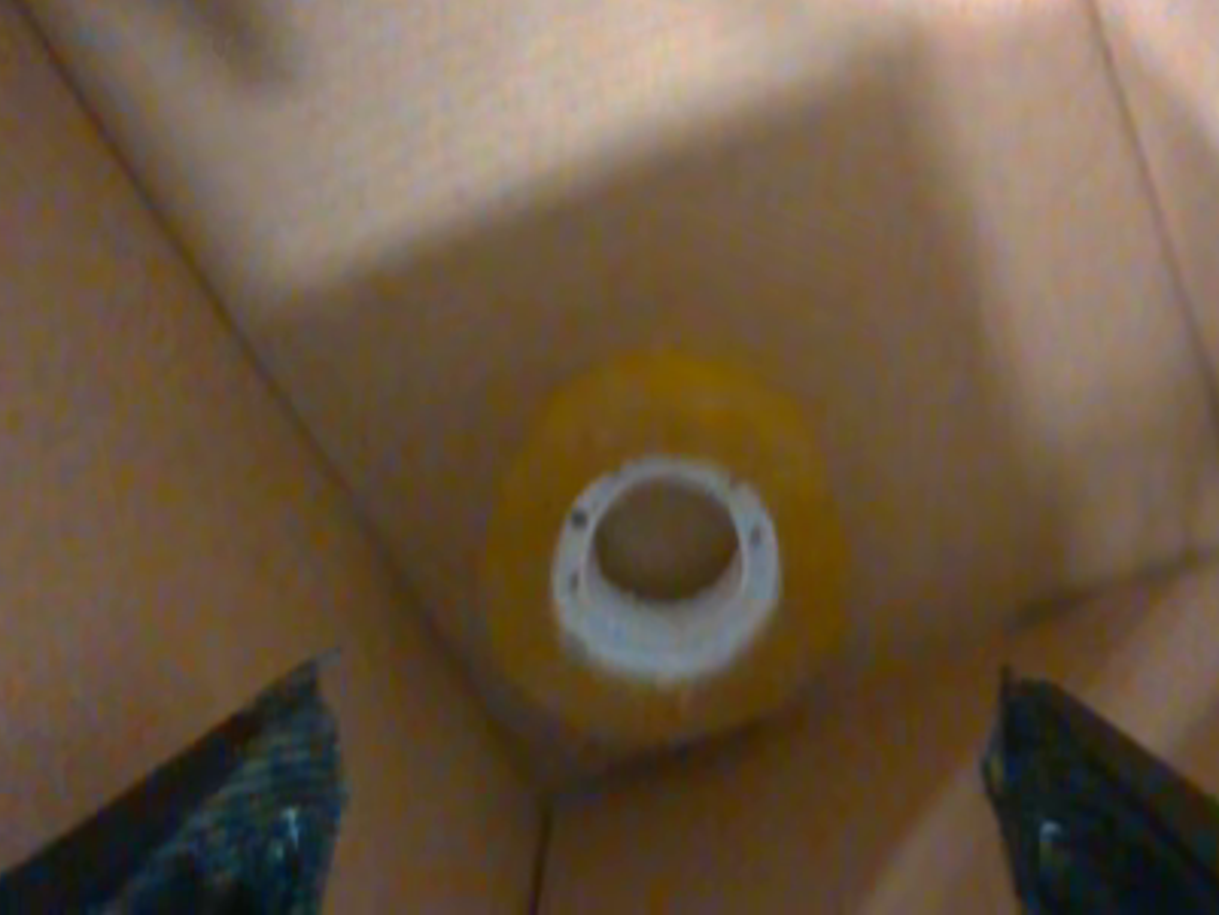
What is the depth value of the tape roll at (652, 655)? No need to be exact. Tell me briefly.
Its depth is about 16 centimetres.
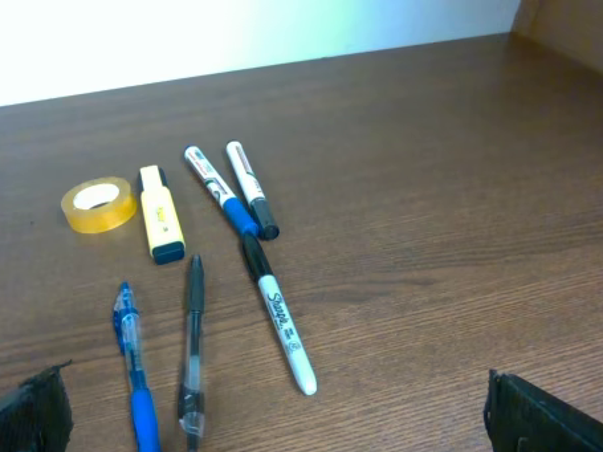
What is the depth value of the blue marker at (239, 218)? No need to be exact. Tell me briefly.
Its depth is about 34 centimetres.
